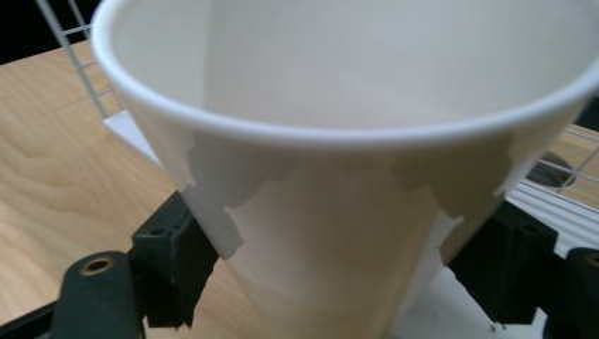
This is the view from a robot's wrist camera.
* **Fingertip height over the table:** 9.1 centimeters
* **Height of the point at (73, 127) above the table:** 0.0 centimeters
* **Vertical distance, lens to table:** 17.6 centimeters
